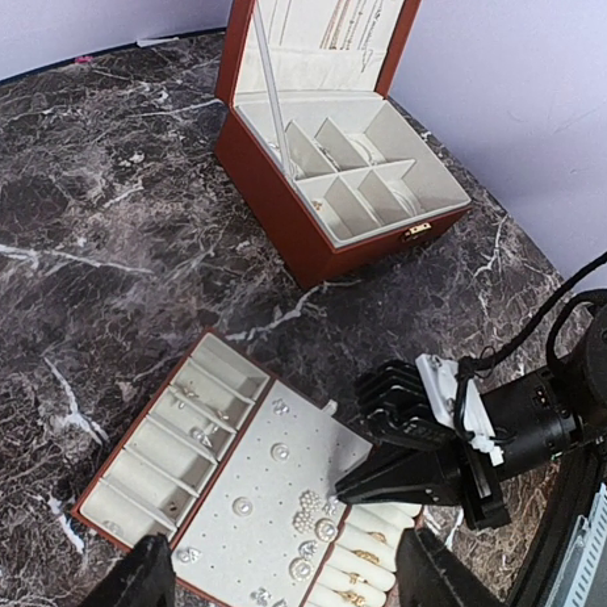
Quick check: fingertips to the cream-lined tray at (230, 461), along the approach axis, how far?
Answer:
The cream-lined tray at (230, 461): 15.1 centimetres.
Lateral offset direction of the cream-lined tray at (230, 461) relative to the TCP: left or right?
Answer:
That's left.
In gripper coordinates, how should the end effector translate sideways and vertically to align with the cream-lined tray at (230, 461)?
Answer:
It's 3.2 centimetres to the left and 10.8 centimetres down in the gripper's frame.
